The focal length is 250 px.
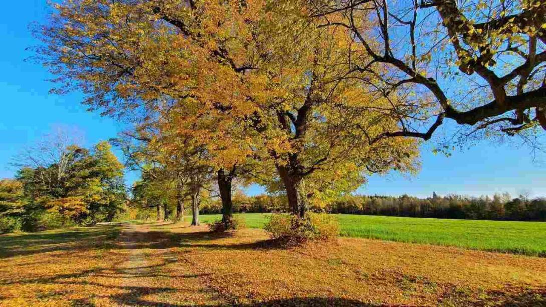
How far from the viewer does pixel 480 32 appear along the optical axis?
3.10 meters

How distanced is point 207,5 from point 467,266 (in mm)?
11382

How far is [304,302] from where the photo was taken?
466 cm

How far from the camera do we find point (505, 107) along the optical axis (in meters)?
4.09

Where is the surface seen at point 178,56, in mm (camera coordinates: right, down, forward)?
(-2861, -2945, 7645)

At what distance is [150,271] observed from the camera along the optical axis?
7145mm

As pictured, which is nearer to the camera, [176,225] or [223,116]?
[223,116]

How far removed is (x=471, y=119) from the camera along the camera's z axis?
455 centimetres

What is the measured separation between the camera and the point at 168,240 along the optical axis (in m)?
13.8

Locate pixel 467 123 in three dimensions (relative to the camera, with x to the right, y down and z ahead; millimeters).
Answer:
(3598, -557, 4676)

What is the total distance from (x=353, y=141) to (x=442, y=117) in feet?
6.66

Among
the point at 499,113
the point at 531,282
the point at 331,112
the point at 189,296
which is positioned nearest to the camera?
the point at 499,113

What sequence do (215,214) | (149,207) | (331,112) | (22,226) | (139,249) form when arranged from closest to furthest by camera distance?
(331,112) < (139,249) < (22,226) < (149,207) < (215,214)

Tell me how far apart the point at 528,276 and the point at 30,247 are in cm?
1933

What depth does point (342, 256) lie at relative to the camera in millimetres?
8562

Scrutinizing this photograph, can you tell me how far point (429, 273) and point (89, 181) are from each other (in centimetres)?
3577

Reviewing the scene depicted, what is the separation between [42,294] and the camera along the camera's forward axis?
5.22m

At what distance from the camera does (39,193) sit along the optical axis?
27453mm

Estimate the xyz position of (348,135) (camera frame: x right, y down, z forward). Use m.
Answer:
(1.98, -0.46, 6.60)

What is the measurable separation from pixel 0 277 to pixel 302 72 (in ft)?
35.3

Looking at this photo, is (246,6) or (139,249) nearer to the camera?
(246,6)

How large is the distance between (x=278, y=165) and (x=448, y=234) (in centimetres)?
1550

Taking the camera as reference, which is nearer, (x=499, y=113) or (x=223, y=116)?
(x=499, y=113)
